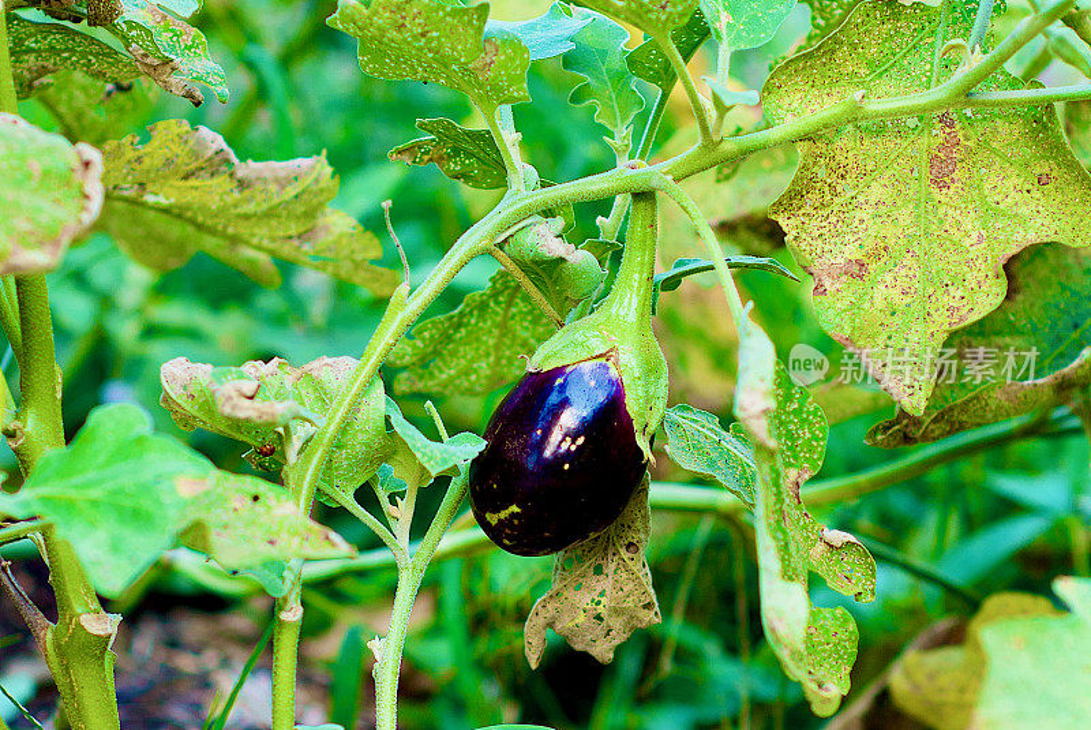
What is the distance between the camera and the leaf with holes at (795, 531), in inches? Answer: The leaf with holes at (795, 531) sits about 22.0 inches away.
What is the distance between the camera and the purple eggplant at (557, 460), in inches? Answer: The purple eggplant at (557, 460) sits about 23.3 inches away.
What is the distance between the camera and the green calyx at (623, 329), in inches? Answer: The green calyx at (623, 329) sits about 23.8 inches away.
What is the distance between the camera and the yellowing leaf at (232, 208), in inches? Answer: The yellowing leaf at (232, 208) sits about 27.5 inches away.
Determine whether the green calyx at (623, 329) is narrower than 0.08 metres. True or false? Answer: true
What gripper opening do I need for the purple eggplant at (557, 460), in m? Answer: Somewhere near 0.064 metres.
